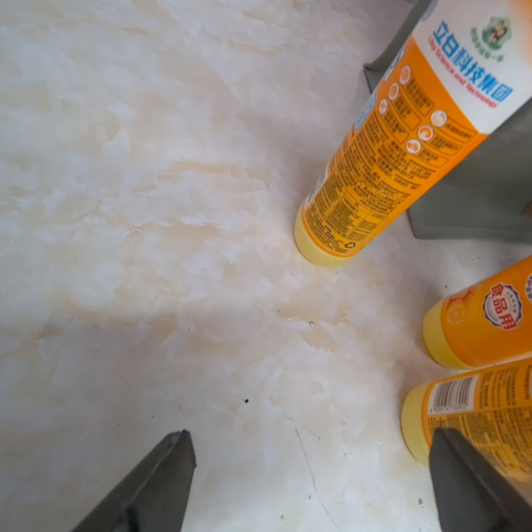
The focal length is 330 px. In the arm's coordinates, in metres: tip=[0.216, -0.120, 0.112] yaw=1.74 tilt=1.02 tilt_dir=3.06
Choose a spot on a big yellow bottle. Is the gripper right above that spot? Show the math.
Big yellow bottle: pixel (505, 31)
Where the gripper would land: (238, 455)
Error right in the image ~ 0.041 m
Error up in the image ~ 0.113 m
Image right, in the arm's axes = (cos(yaw), sin(yaw)) = (cos(1.74), sin(1.74)) = (-0.168, 0.986)
Image up, in the arm's axes = (-sin(yaw), cos(yaw)) = (-0.986, -0.168)
Move = error right * image right + error up * image up = 0.041 * (-0.168, 0.986) + 0.113 * (-0.986, -0.168) = (-0.118, 0.021) m
Target = tip + move = (0.216, -0.120) + (-0.118, 0.021) = (0.098, -0.099) m
Distance to move = sqrt((-0.118)**2 + 0.021**2) = 0.120 m
Lined up (within 0.02 m)? 0.120 >= 0.02, so no
